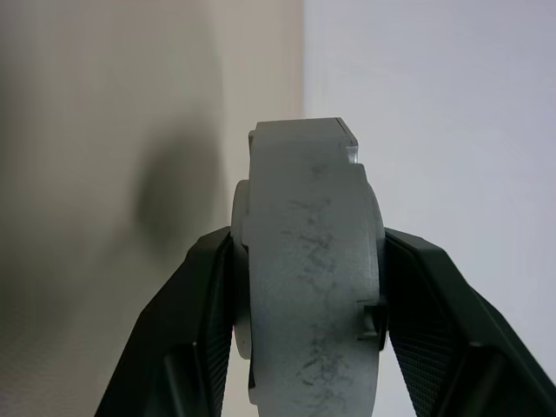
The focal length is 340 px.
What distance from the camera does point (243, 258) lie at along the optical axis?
0.081 m

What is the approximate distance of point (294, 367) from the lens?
0.075 metres

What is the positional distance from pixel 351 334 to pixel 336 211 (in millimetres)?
27

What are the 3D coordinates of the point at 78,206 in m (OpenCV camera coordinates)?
(-0.047, -0.001, 0.081)

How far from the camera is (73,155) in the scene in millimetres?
80

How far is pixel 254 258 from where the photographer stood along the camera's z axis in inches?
2.91

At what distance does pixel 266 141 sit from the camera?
0.309 feet

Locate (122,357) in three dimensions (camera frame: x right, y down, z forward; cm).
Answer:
(-2.7, 2.6, 5.9)

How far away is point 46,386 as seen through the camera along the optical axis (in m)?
0.071

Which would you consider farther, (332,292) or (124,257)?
(124,257)

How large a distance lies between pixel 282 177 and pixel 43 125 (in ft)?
0.177

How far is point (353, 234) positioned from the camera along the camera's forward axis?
0.247ft

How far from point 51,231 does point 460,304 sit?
0.280 feet

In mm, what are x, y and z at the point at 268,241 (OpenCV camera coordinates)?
(-2, 7, 75)

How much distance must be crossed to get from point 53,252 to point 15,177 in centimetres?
1.8

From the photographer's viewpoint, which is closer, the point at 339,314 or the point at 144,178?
the point at 339,314

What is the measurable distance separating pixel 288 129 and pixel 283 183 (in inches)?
1.09

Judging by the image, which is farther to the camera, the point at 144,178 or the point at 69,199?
the point at 144,178

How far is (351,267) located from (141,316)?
44 mm

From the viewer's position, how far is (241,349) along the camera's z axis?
8.9 cm

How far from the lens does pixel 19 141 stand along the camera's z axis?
0.224 ft
